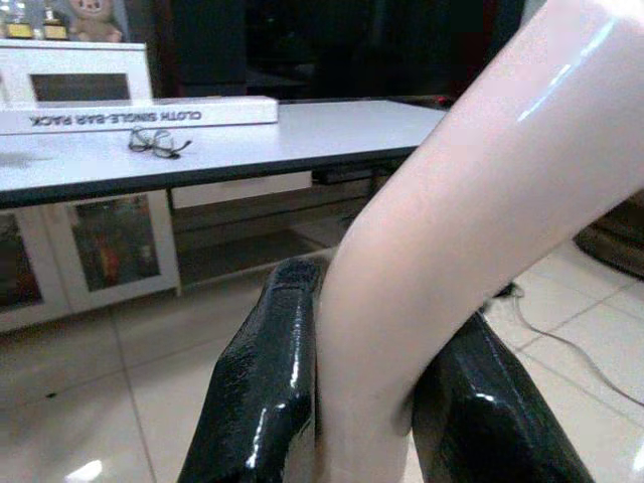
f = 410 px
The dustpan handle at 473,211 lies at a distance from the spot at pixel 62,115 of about 91cm.
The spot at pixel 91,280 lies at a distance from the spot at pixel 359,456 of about 128cm.
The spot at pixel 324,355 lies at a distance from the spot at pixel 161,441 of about 97cm.
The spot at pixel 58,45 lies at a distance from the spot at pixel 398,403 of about 116cm.
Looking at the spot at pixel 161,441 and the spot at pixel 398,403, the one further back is the spot at pixel 161,441.
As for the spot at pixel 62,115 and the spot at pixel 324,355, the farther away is the spot at pixel 62,115.
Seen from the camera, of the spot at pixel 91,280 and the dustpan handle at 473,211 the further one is the spot at pixel 91,280.
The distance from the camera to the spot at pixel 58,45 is 93cm.
